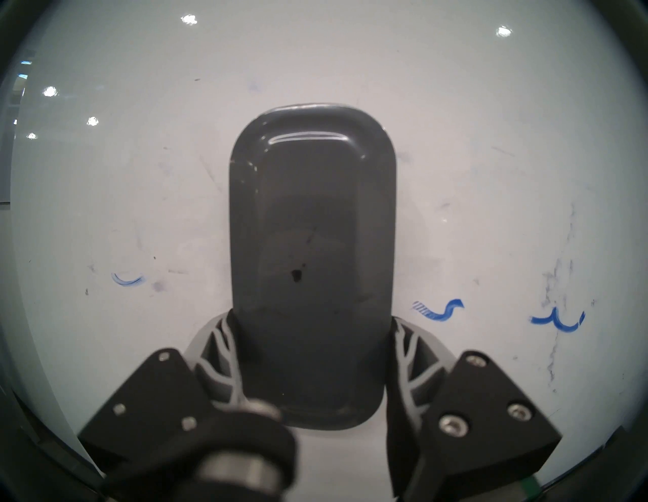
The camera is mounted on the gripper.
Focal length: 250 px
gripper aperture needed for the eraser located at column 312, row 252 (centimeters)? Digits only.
6.1
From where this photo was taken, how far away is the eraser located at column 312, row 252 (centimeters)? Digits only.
8.7
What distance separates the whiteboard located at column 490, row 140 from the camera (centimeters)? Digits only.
9.2
